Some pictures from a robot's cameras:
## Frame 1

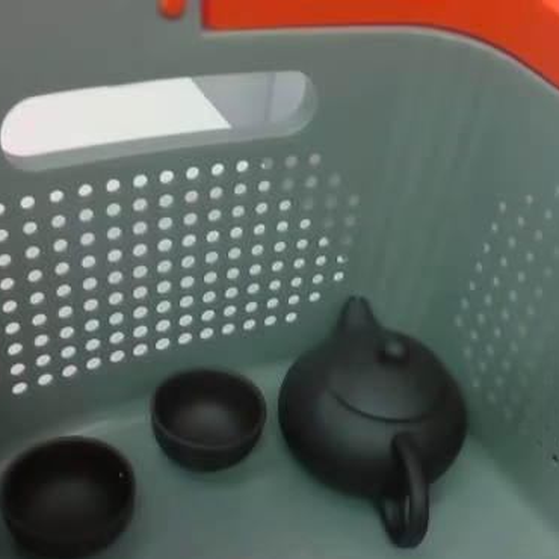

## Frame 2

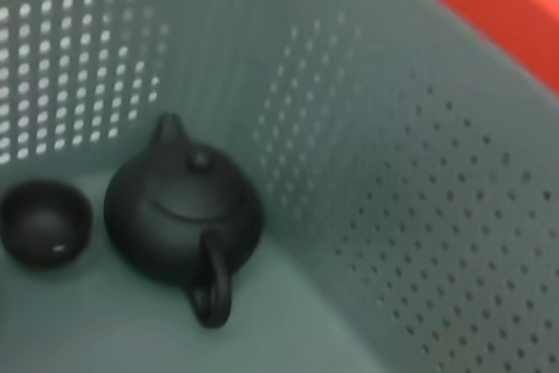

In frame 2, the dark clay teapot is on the left.
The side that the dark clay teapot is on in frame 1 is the right.
